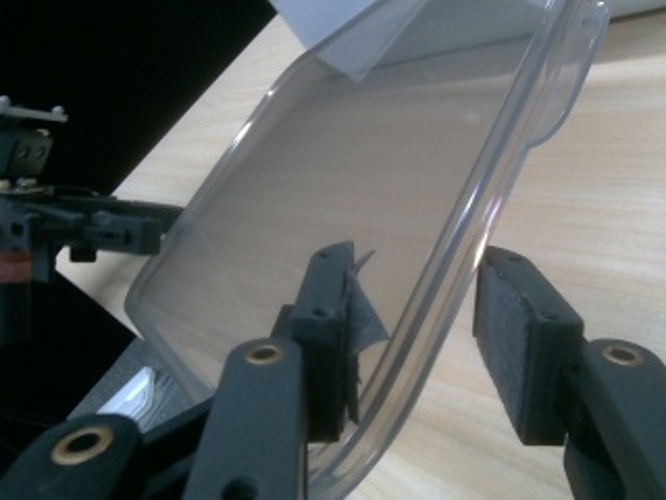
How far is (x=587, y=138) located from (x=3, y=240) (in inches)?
13.22

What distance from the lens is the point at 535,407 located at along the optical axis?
7.4 centimetres

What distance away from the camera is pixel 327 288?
84mm

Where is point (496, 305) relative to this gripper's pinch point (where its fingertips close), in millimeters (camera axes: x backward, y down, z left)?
(23, 5, -14)

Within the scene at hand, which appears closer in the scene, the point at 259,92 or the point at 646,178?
the point at 646,178

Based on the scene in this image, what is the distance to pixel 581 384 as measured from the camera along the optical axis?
65 mm

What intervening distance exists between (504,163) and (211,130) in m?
0.413

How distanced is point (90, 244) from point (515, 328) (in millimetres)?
292

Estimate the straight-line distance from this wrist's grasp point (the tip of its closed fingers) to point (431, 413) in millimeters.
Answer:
73

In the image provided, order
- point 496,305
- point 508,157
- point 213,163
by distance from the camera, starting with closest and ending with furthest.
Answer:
point 496,305, point 508,157, point 213,163

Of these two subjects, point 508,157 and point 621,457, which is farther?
point 508,157

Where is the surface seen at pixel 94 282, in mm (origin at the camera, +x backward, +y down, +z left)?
(-435, 30, 217)

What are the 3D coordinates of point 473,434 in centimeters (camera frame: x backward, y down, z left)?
(-14.6, 6.1, -4.7)

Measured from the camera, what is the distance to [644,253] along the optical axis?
14.7 centimetres

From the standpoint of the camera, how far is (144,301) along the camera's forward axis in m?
0.324

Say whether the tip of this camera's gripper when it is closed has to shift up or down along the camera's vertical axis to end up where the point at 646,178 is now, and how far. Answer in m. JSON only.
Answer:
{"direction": "up", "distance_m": 0.034}

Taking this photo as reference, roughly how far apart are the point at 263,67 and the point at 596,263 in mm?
454

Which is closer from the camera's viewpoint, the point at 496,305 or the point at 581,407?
the point at 581,407

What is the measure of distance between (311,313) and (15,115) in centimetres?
32.9

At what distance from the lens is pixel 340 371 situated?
0.077m

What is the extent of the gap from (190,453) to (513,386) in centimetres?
5.4

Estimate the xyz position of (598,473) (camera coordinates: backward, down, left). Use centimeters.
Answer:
(-6.1, 3.2, -3.8)

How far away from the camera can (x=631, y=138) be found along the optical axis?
177mm

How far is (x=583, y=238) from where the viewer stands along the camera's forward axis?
164 mm

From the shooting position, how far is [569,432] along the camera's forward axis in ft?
0.224

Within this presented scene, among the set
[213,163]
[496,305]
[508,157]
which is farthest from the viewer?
[213,163]

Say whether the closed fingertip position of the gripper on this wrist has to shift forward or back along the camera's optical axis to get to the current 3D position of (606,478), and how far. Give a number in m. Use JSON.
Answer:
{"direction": "back", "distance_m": 0.052}
